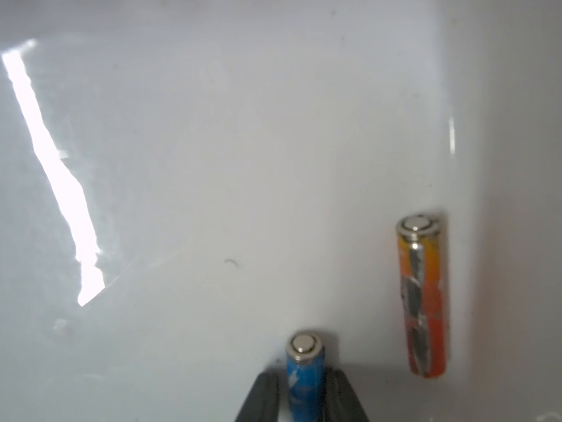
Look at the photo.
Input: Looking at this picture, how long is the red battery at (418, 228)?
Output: 45 mm
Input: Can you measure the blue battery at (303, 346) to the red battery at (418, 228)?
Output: 43 mm
